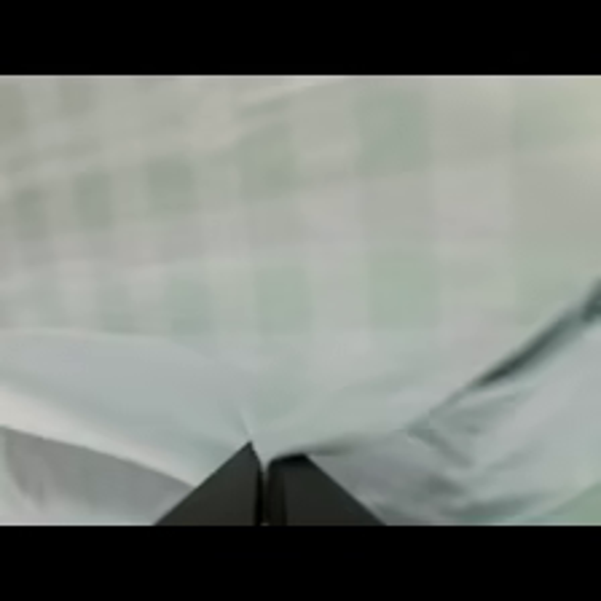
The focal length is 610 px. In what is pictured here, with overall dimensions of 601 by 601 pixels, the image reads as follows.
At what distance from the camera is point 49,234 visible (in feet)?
1.640

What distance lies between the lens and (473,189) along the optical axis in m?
0.307

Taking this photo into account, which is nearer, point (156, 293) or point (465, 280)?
point (465, 280)

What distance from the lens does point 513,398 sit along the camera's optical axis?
0.316m

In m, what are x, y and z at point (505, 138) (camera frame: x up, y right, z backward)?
(0.093, 0.116, -0.293)

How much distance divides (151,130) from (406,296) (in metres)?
0.208

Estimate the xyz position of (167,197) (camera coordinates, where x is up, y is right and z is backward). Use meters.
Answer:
(0.094, -0.064, -0.422)

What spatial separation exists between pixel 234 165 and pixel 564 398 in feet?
0.756

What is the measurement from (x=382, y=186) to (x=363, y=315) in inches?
2.89

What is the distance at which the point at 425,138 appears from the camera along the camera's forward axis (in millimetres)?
315

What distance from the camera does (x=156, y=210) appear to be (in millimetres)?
431

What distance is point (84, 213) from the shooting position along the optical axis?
471 mm

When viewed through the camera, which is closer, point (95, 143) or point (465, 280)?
point (465, 280)

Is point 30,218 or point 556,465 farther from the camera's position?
point 30,218

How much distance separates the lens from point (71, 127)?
0.457 meters

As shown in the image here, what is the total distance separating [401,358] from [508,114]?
137mm

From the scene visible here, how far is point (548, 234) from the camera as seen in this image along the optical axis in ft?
0.958

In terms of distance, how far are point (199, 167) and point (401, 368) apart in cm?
18.2

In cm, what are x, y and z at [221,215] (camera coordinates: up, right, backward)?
(7.7, -2.6, -39.9)

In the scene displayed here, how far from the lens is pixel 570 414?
30.5 centimetres

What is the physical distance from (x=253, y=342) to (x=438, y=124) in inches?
6.93
